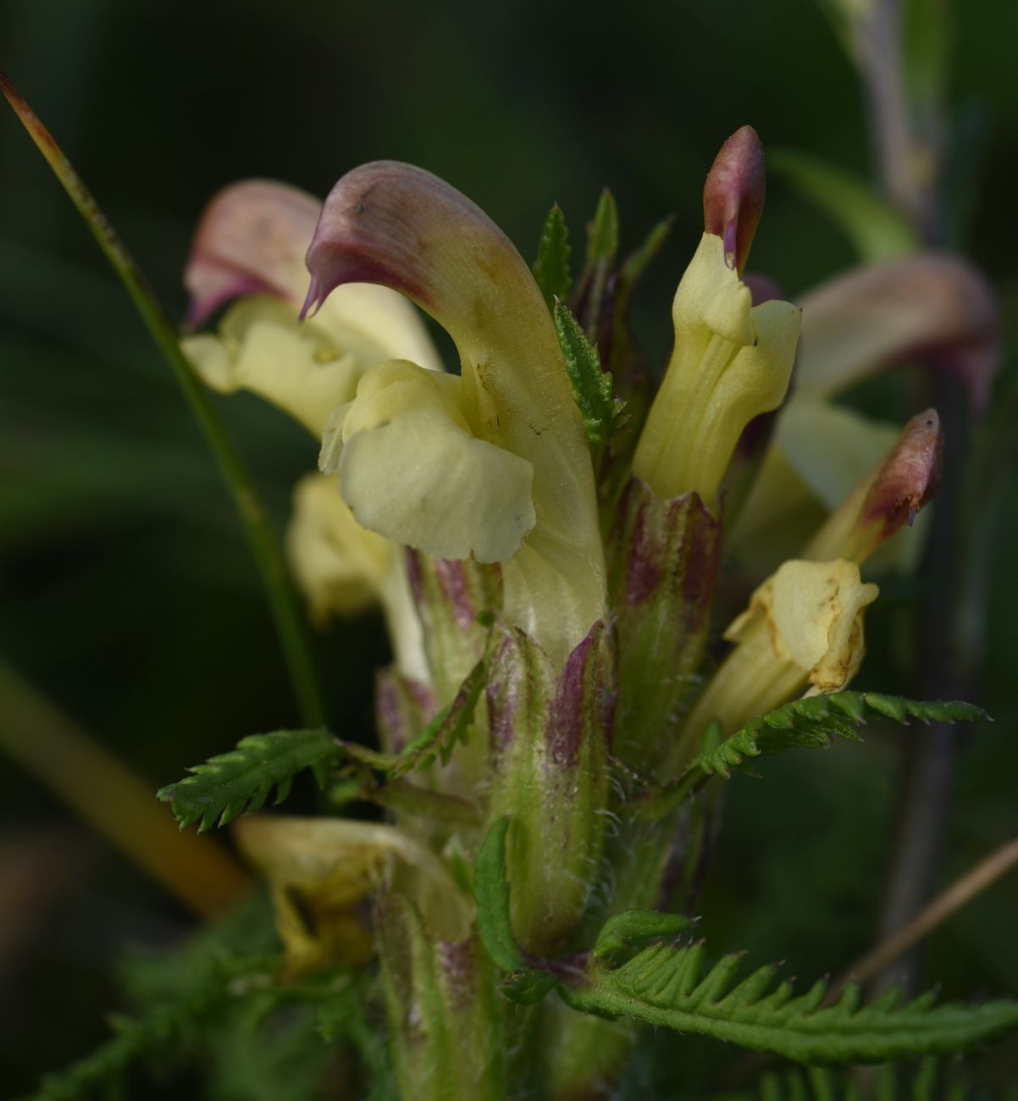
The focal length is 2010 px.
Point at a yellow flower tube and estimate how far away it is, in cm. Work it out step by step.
Location: (719, 341)
Edge pixels: (693, 490), (755, 133)
Size in pixels = sqrt((755 - 693)**2 + (490 - 133)**2) = 362 px
Physical size ~ 1.3 cm
Distance from the camera = focal length * physical size / size in pixels = 2010 * 1.3 / 362 = 7.2 cm
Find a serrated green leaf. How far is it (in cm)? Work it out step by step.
Location: (797, 734)
Edge pixels: (628, 807), (982, 708)
Size in pixels = sqrt((982 - 628)**2 + (807 - 708)**2) = 368 px
Physical size ~ 1.2 cm
Distance from the camera = focal length * physical size / size in pixels = 2010 * 1.2 / 368 = 6.6 cm
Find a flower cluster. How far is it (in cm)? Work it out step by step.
Location: (550, 557)
Edge pixels: (450, 1092), (734, 135)
Size in pixels = sqrt((734 - 450)**2 + (1092 - 135)**2) = 998 px
Physical size ~ 3.8 cm
Distance from the camera = focal length * physical size / size in pixels = 2010 * 3.8 / 998 = 7.7 cm
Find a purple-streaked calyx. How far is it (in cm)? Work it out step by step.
Location: (550, 777)
Edge pixels: (540, 649), (547, 953)
Size in pixels = sqrt((547 - 540)**2 + (953 - 649)**2) = 304 px
Physical size ~ 1.1 cm
Distance from the camera = focal length * physical size / size in pixels = 2010 * 1.1 / 304 = 7.3 cm
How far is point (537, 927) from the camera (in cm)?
7.6
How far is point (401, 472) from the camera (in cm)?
6.7
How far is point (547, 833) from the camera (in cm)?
7.5
